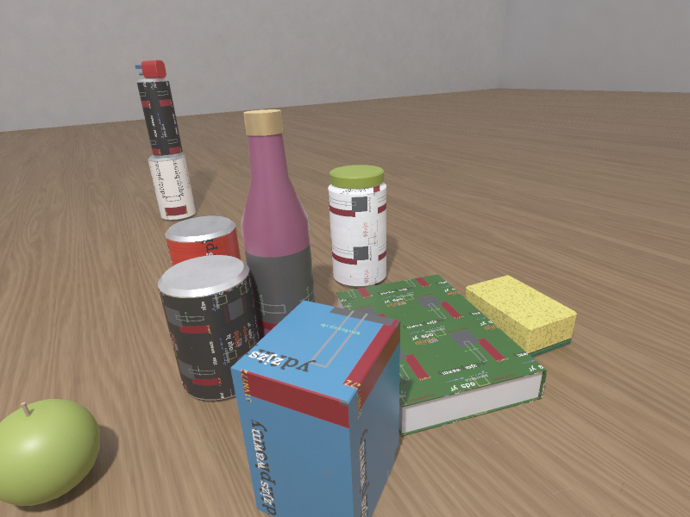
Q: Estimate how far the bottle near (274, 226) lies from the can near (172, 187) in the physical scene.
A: 20.9 in
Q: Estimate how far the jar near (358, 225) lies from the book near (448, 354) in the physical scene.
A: 7.9 in
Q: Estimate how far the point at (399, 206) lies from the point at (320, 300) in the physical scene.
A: 15.5 in
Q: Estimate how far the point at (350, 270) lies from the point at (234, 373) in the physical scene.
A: 12.4 in
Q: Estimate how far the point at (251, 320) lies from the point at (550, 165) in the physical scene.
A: 40.4 in
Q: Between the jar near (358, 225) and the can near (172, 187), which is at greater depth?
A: the can
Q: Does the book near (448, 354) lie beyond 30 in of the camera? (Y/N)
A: N
